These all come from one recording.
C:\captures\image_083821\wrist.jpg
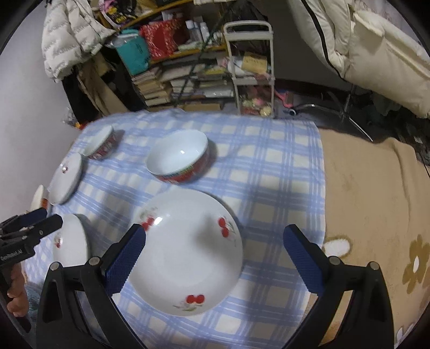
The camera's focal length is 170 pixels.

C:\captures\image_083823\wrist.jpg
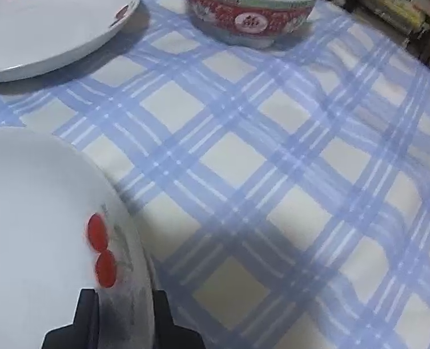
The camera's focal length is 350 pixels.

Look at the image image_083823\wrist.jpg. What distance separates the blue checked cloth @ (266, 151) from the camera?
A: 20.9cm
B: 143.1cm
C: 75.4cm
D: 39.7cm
A
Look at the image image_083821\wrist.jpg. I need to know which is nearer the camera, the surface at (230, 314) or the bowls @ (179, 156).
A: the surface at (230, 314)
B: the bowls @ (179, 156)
A
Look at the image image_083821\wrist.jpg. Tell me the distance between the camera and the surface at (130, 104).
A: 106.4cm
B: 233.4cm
A
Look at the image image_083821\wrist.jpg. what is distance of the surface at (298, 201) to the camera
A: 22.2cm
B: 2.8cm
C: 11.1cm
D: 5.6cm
A
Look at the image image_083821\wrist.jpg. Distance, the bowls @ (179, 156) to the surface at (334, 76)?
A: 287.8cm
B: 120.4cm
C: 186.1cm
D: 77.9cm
B
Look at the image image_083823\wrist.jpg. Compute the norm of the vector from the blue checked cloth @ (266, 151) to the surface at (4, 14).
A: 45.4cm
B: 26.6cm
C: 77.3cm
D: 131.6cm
B
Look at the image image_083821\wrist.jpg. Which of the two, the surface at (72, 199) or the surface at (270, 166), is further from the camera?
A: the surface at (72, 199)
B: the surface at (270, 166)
A
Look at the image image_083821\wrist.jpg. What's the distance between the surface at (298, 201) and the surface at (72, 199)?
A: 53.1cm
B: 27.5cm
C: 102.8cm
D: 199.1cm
A
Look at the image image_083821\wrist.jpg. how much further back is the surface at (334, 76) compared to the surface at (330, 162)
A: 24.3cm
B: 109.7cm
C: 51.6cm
C
